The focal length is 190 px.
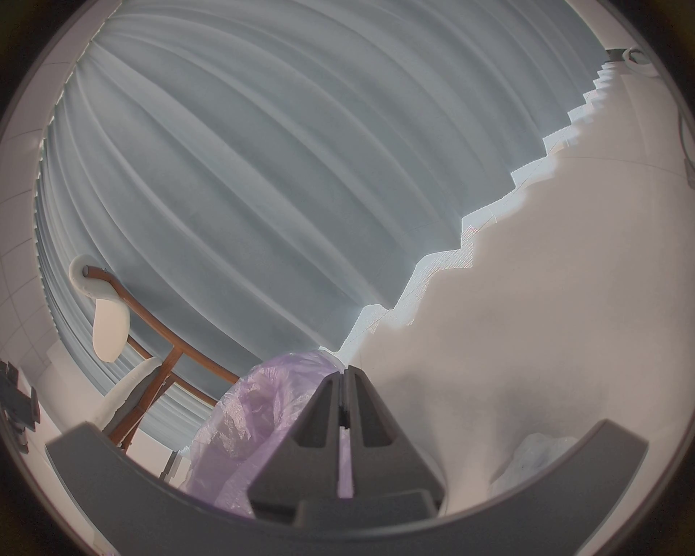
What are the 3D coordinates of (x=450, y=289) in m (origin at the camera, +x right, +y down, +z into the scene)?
(0.220, 0.023, 0.368)

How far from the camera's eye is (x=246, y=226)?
434mm

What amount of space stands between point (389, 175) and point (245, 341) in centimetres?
59.0

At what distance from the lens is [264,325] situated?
0.534m

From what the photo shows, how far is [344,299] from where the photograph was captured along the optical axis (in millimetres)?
543

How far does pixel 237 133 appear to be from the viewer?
1.045 feet

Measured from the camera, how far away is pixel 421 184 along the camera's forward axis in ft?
1.201

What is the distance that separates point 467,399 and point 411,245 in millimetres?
375

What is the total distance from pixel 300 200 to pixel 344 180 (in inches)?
4.62

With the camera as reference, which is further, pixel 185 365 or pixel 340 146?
pixel 185 365

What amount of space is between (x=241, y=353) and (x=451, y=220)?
2.320 feet

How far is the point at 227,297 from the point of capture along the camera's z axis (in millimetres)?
493

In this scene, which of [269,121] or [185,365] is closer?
[269,121]

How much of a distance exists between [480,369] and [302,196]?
452mm

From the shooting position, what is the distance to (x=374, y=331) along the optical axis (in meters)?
0.493

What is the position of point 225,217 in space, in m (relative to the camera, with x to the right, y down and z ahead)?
(-0.305, -0.155, 0.410)

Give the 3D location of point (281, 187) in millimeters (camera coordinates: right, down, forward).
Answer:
(-134, -185, 349)

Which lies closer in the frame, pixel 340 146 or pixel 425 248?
pixel 340 146

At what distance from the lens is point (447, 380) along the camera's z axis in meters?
0.257

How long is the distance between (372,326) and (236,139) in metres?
0.573

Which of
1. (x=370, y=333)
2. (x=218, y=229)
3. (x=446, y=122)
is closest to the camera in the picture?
(x=446, y=122)

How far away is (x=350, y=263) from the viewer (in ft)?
1.348

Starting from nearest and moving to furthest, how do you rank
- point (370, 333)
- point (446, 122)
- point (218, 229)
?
1. point (446, 122)
2. point (218, 229)
3. point (370, 333)
